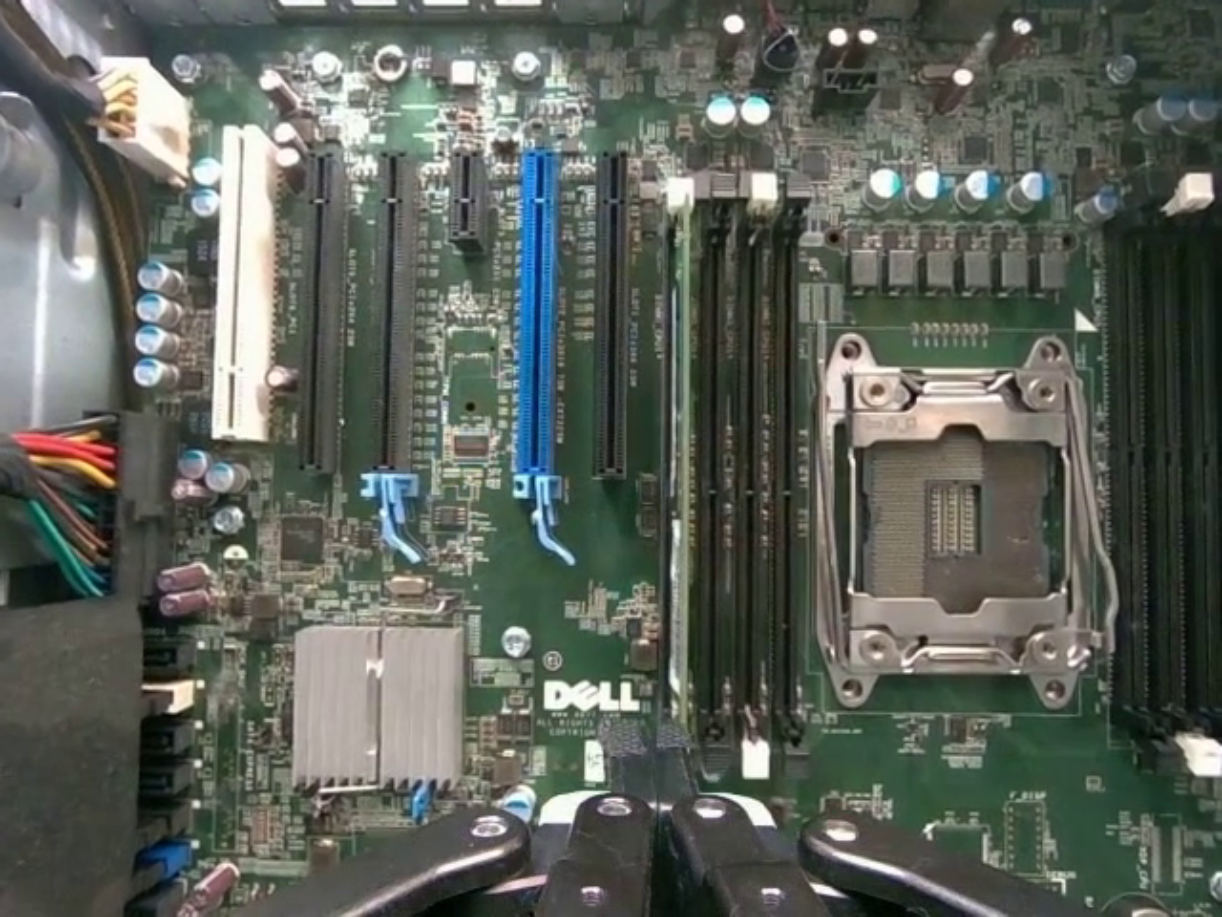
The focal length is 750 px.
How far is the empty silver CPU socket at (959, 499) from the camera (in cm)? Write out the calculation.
Actual size ≈ 8.4 cm
Endpoints: (959, 371), (959, 673)
Size in pixels = 673 - 371 = 302 px
Depth = focal length * actual size / size in pixels = 750 * 8.4 / 302 = 20.9 cm
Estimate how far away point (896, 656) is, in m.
0.206
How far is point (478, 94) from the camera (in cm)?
22.0
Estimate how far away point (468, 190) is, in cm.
20.9
